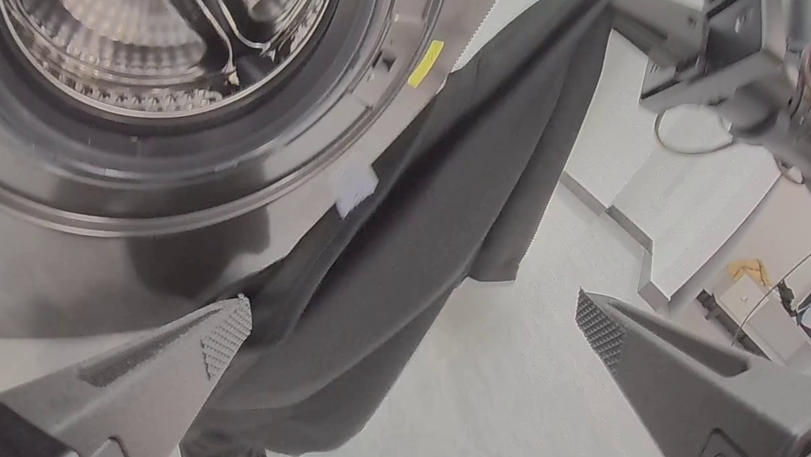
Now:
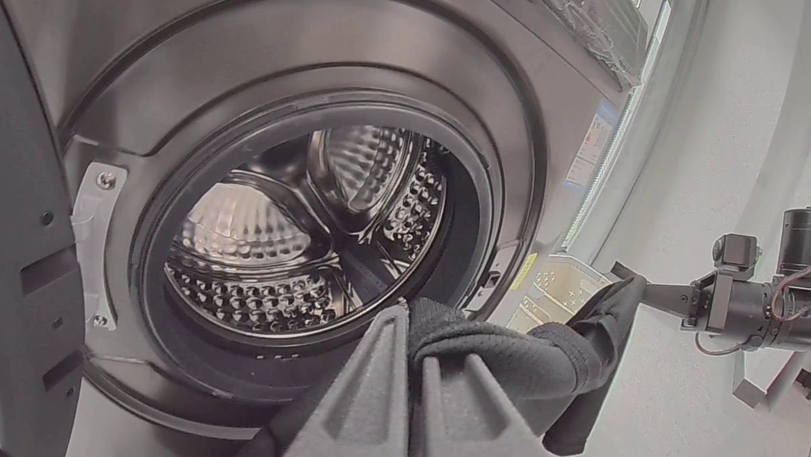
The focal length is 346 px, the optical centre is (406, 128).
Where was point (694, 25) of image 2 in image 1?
out of view
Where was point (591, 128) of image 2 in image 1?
out of view
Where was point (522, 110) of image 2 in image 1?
out of view
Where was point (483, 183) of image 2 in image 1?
out of view
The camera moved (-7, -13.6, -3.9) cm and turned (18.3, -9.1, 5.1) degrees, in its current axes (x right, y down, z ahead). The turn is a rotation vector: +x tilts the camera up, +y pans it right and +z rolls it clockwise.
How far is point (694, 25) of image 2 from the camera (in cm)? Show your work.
In image 1: out of view, so can't triangulate
Depth by eye: about 175.9 cm
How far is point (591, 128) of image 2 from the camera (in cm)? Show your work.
In image 1: out of view, so can't triangulate
Depth by eye: about 37.9 cm
